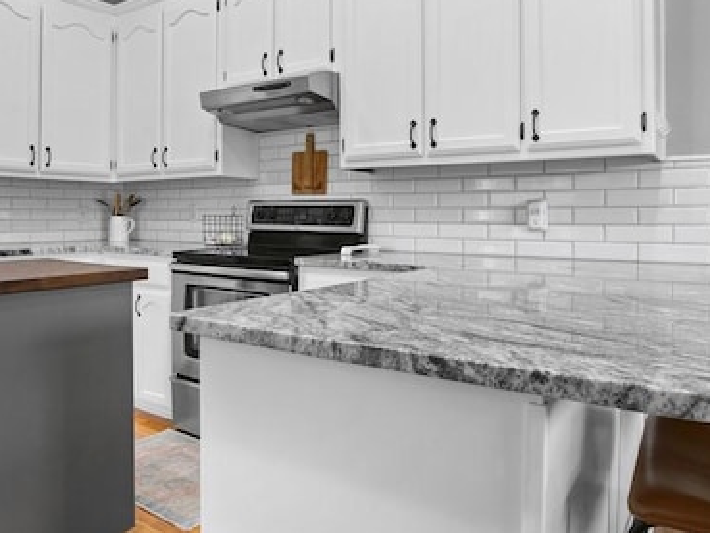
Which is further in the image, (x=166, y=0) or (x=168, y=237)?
(x=168, y=237)

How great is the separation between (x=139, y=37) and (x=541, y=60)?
2.58 meters

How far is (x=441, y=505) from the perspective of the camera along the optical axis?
79cm

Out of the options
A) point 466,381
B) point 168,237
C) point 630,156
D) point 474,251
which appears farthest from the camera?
point 168,237

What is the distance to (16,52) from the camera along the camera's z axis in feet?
10.5

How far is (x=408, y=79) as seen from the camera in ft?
8.59

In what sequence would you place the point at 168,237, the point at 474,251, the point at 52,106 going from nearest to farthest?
1. the point at 474,251
2. the point at 52,106
3. the point at 168,237

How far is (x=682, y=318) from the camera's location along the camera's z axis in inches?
41.1

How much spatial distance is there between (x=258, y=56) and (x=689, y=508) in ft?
9.16

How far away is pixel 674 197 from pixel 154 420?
284 cm

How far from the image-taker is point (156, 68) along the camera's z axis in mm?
3521

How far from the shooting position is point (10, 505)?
1.65m

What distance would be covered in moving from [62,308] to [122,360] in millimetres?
292

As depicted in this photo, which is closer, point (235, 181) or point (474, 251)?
point (474, 251)

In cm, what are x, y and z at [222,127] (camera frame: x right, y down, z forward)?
(-78, -81, 331)

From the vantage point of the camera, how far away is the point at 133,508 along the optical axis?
2.07 meters

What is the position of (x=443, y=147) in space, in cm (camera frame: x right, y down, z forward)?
(38, -53, 257)

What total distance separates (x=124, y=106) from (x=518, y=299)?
3.31 metres

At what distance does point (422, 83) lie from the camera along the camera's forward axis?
8.49ft

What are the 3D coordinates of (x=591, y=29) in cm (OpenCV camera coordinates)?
(88, -90, 221)

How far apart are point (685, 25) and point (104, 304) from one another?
2476 millimetres

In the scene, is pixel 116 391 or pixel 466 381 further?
pixel 116 391

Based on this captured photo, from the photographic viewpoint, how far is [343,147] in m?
2.82
